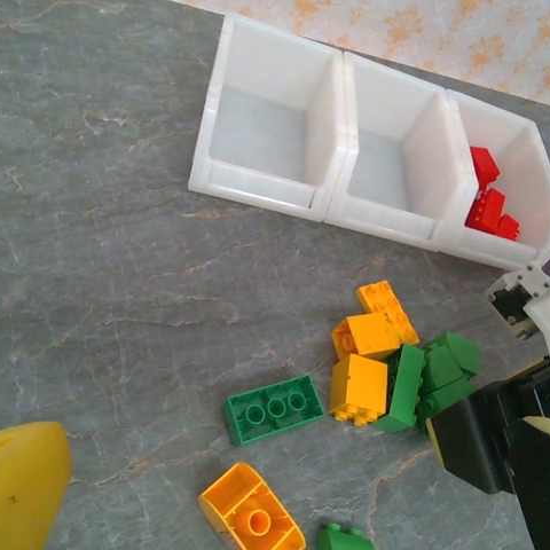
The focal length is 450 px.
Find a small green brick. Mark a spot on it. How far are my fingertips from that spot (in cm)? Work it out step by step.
Where the fingertips would meet: pixel (286, 442), depth ≈ 9.4 cm
Small green brick: pixel (465, 350), depth ≈ 37.6 cm
Ahead = object depth − fingertip depth = 37.6 − 9.4 = 28.2 cm
Right of the fingertips ≈ 15.3 cm
Down from the fingertips ≈ 2.7 cm
Total distance = √(ahead² + right² + down²) = √(28.2² + 15.3² + 2.7²) = 32.2 cm
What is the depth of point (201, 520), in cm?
28.0
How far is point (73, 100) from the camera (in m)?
0.411
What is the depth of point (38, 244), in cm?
33.3
